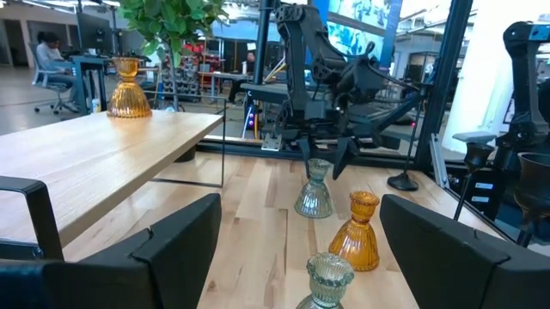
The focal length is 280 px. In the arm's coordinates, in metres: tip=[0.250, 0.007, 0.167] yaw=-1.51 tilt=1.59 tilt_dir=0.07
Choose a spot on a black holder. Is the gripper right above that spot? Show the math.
Black holder: pixel (15, 250)
Going straight down, the gripper lands: below the picture
Error right in the picture ≈ -0.168 m
Error up in the picture ≈ 0.044 m
Picture right, in the arm's axes = (cos(yaw), sin(yaw)) = (cos(-1.51), sin(-1.51)) = (0.061, -0.998)
Picture up, in the arm's axes = (-sin(yaw), cos(yaw)) = (0.998, 0.061)
Move = error right * picture right + error up * picture up = -0.168 * (0.061, -0.998) + 0.044 * (0.998, 0.061) = (0.034, 0.170) m
Goal = tip + move = (0.250, 0.007) + (0.034, 0.170) = (0.284, 0.177) m
Distance to move = sqrt(0.034^2 + 0.170^2) = 0.173 m
Lined up (within 0.02 m)? 0.173 >= 0.02, so no
